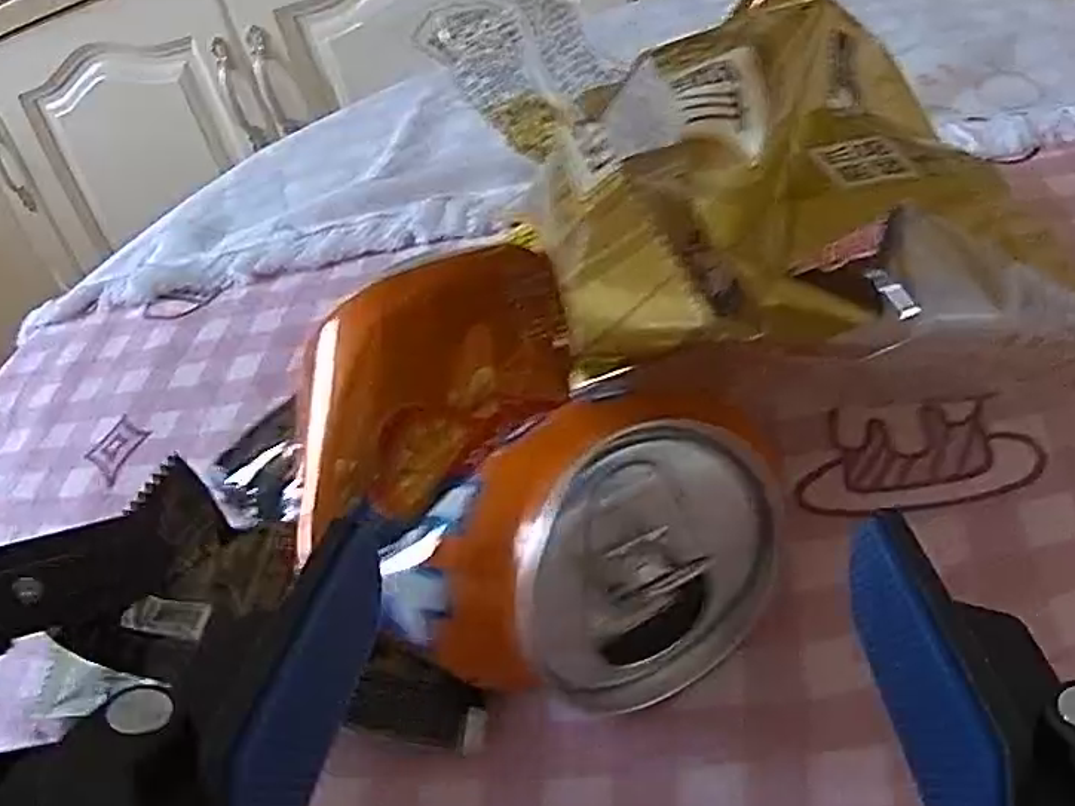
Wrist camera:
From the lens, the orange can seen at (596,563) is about 14.2 cm away.
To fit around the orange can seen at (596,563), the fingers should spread 6.6 cm.
